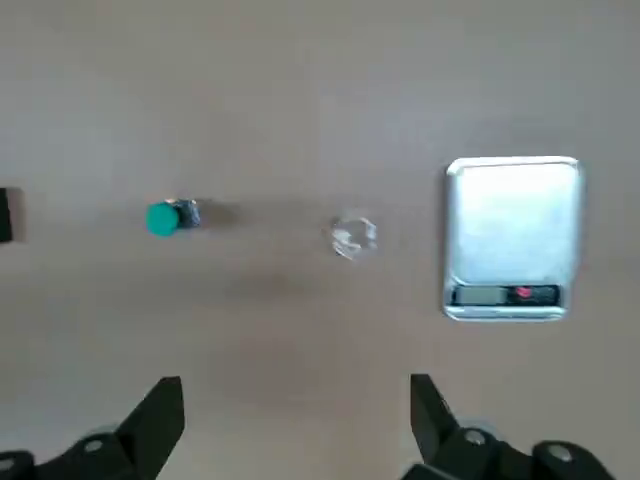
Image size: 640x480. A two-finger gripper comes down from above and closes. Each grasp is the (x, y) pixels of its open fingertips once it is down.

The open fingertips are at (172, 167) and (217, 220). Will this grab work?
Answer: No

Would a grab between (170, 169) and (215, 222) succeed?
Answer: No

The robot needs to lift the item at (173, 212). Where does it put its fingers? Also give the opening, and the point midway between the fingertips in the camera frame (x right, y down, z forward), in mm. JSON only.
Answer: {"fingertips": [[164, 193], [180, 240]], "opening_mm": 59, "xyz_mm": [-179, -30, 464]}

